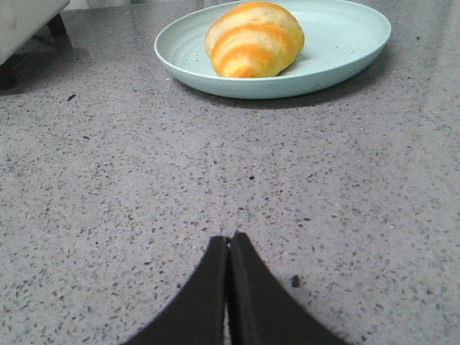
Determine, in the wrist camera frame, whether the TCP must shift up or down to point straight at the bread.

up

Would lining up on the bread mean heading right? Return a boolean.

true

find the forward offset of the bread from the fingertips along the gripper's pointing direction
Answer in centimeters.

18.1 cm

